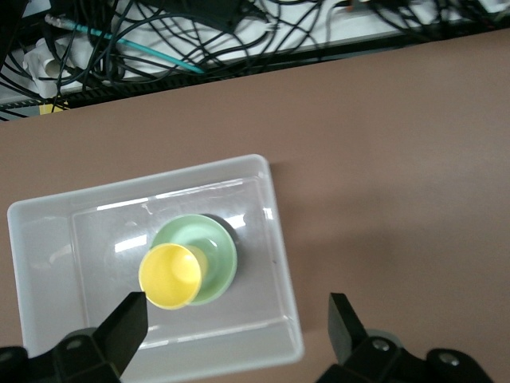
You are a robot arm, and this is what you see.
What direction, left or right, puts the gripper in line with the yellow cup? -> left
How far should the end effector advance along its axis to be level with the yellow cup? -> 25.0 cm
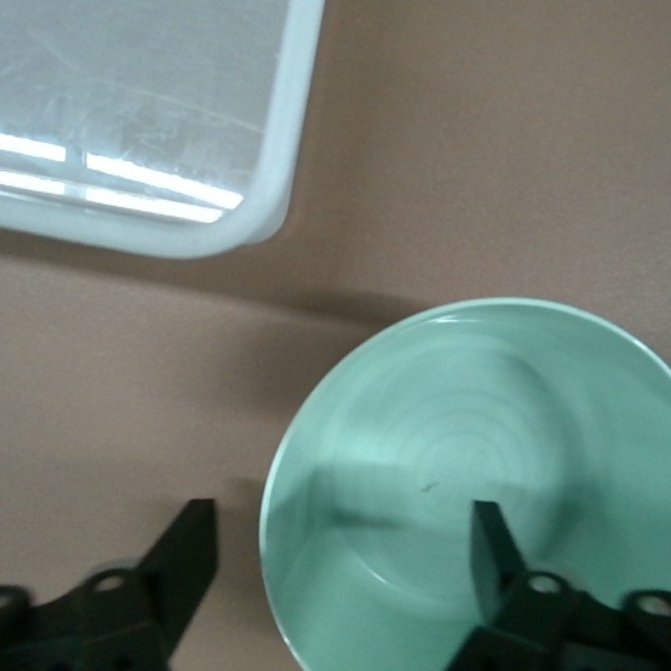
What direction, left or right, puts the gripper in line with the mint-green bowl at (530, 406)? -> right
How far should the end effector advance along its axis to be level with the mint-green bowl? -> 1.8 cm
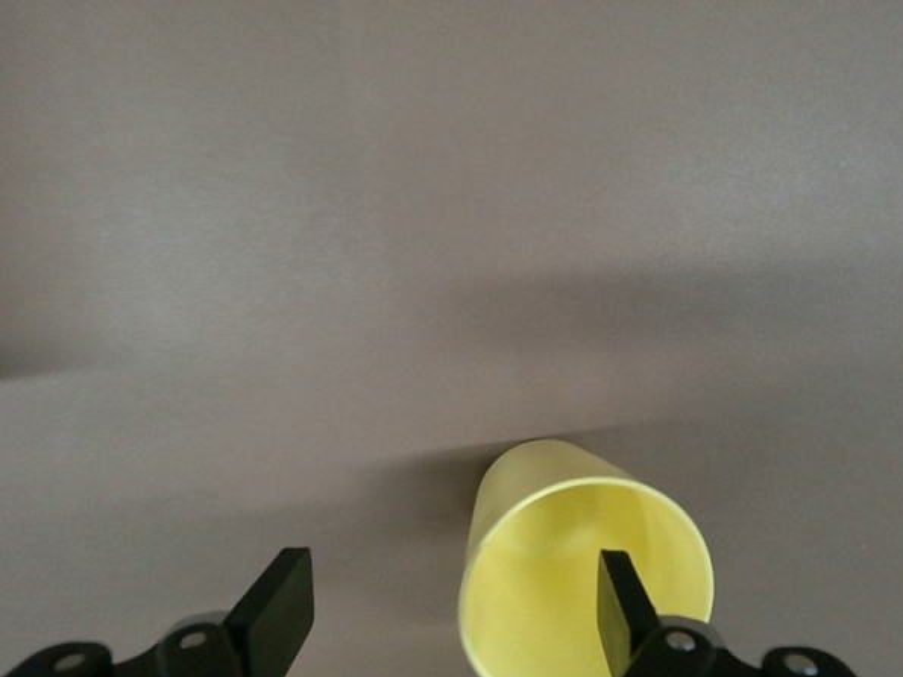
What direction, left or right, puts the gripper in line with the yellow cup? -> right
How far should the end effector advance along its axis to be level with the yellow cup? -> 3.0 cm
